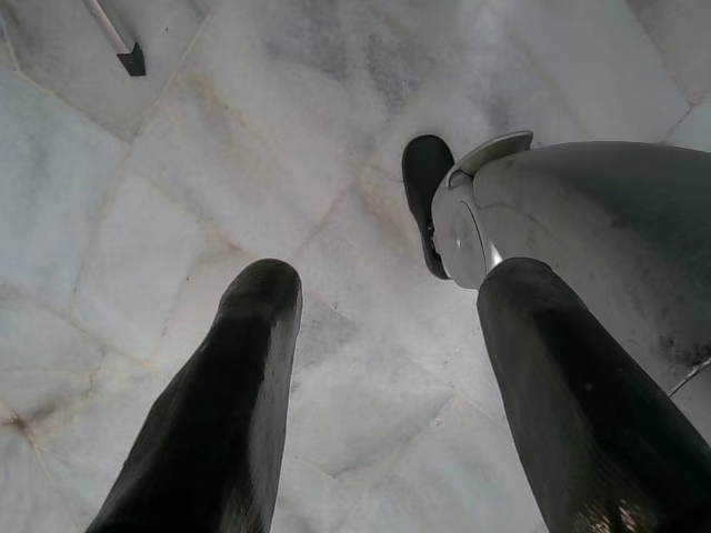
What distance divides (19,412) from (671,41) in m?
1.051

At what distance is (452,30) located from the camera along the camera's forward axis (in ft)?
1.741

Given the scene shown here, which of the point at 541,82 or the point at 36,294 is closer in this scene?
the point at 541,82

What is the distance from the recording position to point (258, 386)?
0.064 meters

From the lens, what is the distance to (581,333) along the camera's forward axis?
0.230ft

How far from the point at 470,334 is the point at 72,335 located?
589mm

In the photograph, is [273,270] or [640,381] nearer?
[640,381]

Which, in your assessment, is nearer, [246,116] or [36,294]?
[246,116]

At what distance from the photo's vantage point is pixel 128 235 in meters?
0.617

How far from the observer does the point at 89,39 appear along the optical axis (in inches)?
21.52

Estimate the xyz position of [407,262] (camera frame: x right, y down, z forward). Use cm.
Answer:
(6.4, -1.0, 61.1)

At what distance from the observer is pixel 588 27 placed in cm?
52.5

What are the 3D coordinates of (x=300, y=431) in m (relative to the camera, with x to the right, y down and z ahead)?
(-0.092, 0.246, 0.679)

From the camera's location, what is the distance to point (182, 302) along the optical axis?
0.640 m

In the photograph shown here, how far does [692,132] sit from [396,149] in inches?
14.46

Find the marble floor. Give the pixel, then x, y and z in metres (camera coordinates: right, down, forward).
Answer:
[221, 146], at (-0.181, -0.162, 0.579)

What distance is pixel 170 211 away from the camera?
1.986ft
